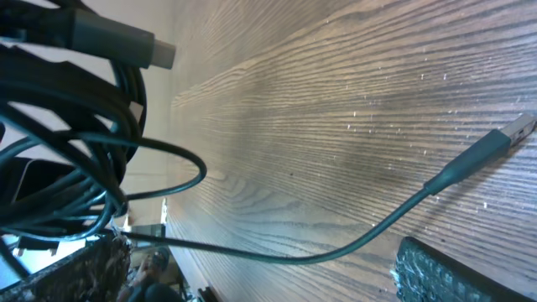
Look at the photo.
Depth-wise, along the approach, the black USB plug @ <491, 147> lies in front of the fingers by 4.2 cm.
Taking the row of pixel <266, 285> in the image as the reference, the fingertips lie above it.
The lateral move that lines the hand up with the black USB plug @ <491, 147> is 10.3 cm right.
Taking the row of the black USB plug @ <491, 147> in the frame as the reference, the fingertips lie below it.
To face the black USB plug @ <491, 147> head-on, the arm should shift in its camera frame up.
